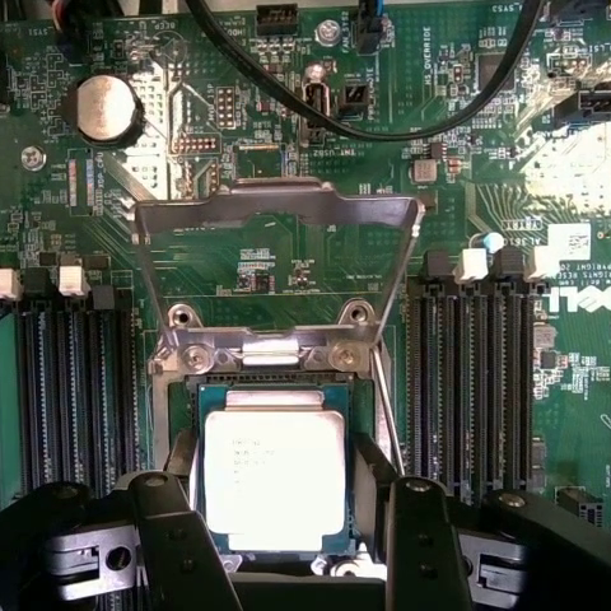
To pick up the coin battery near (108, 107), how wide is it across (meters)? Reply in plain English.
The coin battery near (108, 107) is roughly 0.021 meters across.

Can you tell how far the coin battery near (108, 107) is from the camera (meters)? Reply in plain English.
The coin battery near (108, 107) sits 0.155 meters from the camera.

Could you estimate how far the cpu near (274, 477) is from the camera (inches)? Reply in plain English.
The cpu near (274, 477) lies at roughly 5.6 inches from the camera.

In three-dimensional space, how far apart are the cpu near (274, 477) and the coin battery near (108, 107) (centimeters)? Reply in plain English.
The distance of the cpu near (274, 477) from the coin battery near (108, 107) is about 12.2 centimeters.

